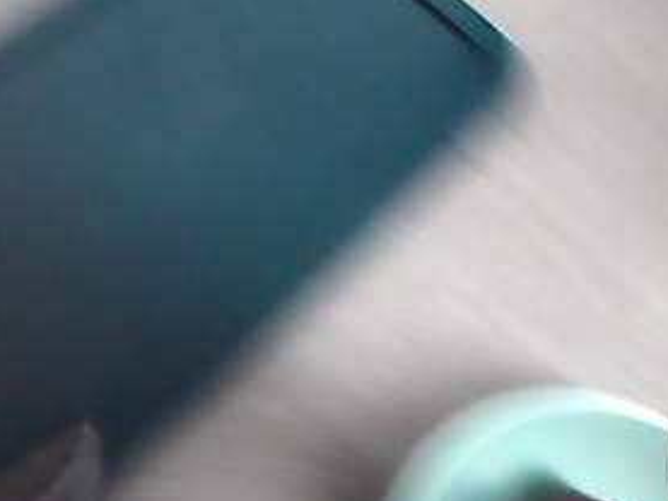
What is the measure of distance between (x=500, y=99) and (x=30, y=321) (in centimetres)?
19.9

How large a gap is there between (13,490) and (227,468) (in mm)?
270

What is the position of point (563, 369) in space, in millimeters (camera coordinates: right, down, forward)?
(83, 43, 398)

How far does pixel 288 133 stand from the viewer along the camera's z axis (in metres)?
0.42

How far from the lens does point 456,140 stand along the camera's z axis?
0.43 m

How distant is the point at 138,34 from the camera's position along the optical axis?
43.8cm

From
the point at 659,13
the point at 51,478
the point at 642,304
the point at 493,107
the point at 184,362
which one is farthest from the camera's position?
the point at 659,13

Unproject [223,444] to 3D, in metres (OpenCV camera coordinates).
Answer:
(-0.037, 0.065, 0.377)

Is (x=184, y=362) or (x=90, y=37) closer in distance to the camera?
(x=184, y=362)

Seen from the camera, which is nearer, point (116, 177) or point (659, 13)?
point (116, 177)

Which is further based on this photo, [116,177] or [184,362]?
[116,177]

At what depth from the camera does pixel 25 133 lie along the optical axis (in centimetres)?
41.5

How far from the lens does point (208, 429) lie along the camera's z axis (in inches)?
14.89

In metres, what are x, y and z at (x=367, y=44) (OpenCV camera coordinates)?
(0.014, -0.085, 0.445)

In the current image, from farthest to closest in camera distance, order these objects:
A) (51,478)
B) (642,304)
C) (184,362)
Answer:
(642,304)
(184,362)
(51,478)

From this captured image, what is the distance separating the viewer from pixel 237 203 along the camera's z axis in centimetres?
41.0

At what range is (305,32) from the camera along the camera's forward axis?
17.53 inches

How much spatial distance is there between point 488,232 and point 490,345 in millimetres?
46

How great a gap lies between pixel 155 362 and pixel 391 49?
0.16m

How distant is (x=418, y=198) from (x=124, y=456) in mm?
143

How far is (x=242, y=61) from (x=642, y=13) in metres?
0.18

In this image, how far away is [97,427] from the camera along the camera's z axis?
372 millimetres

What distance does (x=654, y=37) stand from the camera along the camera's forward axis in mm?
463
